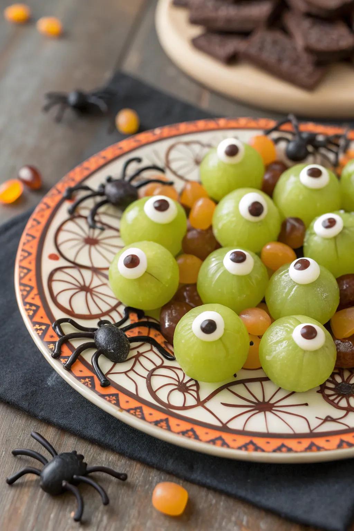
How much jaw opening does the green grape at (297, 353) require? 2.6 cm
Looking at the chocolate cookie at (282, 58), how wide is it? 2.0 cm
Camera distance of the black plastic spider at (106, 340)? 29.4 cm
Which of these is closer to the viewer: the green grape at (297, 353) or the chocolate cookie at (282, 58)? The green grape
